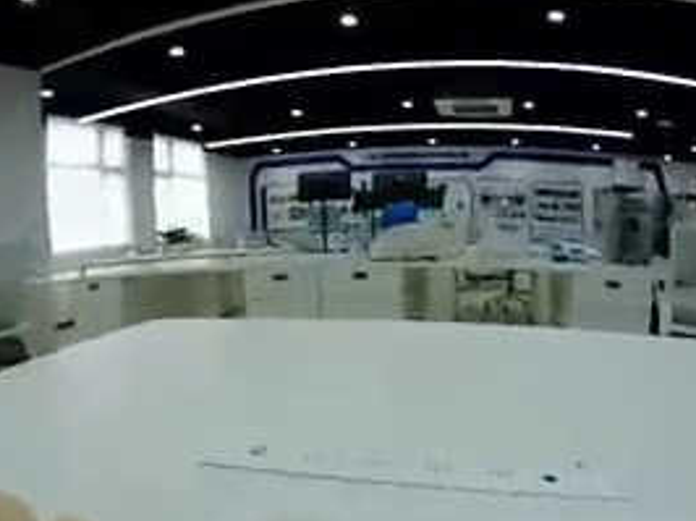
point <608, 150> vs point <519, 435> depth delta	5.8 m.
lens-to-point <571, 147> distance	6.3 m.
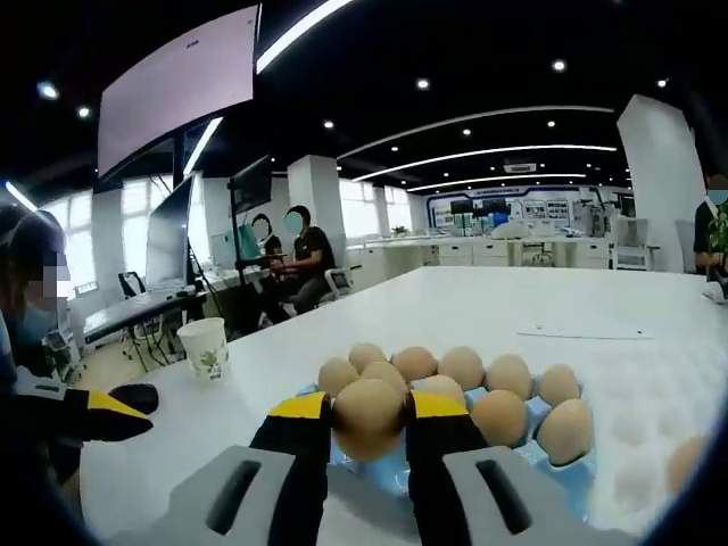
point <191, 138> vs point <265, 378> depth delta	2.1 m.
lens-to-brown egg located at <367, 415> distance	0.1 m.
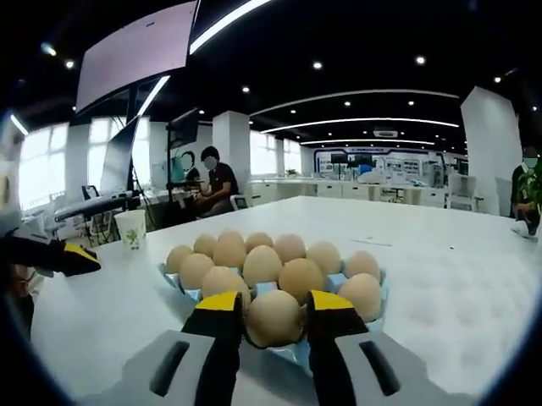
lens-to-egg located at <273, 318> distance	0.1 m.
